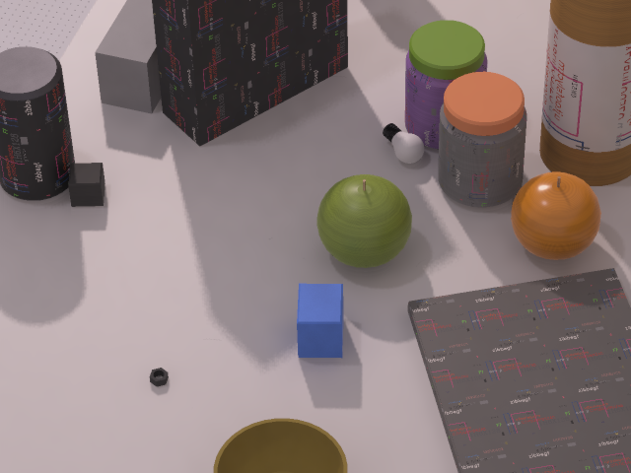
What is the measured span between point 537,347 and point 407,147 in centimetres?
24.0

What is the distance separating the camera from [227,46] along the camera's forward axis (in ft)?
5.941

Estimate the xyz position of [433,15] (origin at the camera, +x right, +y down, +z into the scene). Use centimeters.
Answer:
(10.9, -20.4, 198.2)

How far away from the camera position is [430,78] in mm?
1800

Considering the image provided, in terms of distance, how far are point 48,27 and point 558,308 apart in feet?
5.685

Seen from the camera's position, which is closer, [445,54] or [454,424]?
[454,424]

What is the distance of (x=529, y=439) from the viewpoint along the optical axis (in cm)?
161.4

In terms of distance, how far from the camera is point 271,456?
5.276ft

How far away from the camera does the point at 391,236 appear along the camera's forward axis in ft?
5.634

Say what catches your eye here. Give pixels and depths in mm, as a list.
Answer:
- bulb (404, 144): 1827 mm
- block (319, 320): 1662 mm

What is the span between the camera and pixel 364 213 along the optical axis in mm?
1710

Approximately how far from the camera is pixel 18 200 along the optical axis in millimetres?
1823

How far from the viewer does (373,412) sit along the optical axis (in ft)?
5.419

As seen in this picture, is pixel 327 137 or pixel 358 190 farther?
pixel 327 137

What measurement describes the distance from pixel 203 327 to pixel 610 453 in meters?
0.342

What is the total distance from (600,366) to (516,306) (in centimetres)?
8.8

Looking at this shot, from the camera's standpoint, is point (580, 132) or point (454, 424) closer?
point (454, 424)

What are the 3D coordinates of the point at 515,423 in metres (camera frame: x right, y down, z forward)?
(0.151, 0.141, 1.625)
